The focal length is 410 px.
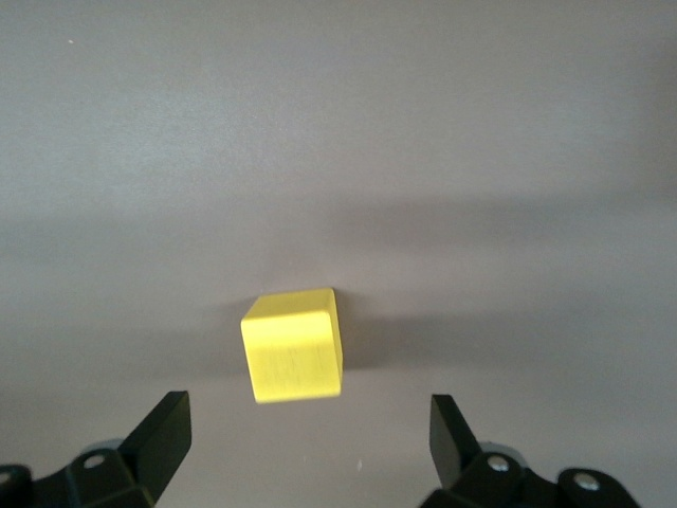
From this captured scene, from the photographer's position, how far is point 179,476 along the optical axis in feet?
0.98

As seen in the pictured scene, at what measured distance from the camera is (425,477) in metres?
0.29

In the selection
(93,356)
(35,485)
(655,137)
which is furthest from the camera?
(93,356)

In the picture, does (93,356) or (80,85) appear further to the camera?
(93,356)

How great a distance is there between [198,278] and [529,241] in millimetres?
215

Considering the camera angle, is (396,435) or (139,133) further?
(396,435)

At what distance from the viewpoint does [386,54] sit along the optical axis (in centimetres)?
23.9

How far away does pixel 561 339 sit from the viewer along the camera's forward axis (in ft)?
0.88

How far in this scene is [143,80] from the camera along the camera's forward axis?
24.6cm

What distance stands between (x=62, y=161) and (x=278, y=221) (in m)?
0.14

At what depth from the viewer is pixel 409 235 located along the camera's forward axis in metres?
0.26

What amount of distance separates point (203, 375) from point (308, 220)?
0.430 feet

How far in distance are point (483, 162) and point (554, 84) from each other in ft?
0.20

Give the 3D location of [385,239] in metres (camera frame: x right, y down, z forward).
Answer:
(0.028, -0.010, 0.261)

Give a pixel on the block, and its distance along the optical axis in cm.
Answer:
[293, 346], 22.6 cm

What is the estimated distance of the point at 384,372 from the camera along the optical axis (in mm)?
278

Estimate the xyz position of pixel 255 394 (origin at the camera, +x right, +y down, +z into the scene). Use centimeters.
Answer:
(-4.9, 7.9, 23.1)

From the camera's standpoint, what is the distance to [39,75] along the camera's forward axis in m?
0.25
